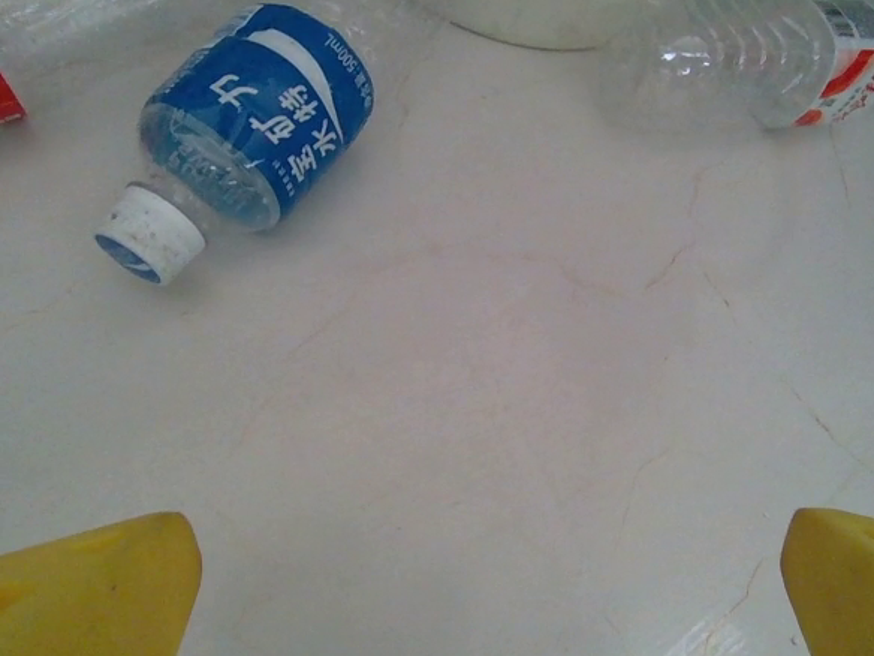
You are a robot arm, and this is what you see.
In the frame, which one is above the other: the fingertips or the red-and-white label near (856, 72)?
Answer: the red-and-white label near (856, 72)
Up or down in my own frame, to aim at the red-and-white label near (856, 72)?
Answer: up
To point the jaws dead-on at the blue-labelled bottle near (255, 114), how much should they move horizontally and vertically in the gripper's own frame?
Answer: left: 7.8cm; up: 5.0cm
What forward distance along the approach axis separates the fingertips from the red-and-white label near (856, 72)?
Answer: approx. 27.7cm
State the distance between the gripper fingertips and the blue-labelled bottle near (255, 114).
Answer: approx. 16.7cm
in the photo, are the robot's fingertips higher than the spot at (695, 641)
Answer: yes
